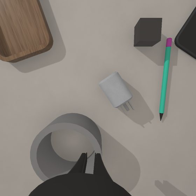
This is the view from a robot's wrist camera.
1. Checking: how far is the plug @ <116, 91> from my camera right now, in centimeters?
Roughly 16.6 cm from the viewpoint.
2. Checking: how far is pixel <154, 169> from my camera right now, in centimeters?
Roughly 21.6 cm from the viewpoint.
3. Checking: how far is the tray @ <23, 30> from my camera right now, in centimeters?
Roughly 18.7 cm from the viewpoint.
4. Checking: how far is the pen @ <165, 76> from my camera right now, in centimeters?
Roughly 18.8 cm from the viewpoint.
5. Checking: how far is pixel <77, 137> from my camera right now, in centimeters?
Roughly 21.0 cm from the viewpoint.
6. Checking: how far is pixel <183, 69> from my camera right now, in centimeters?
Roughly 19.3 cm from the viewpoint.
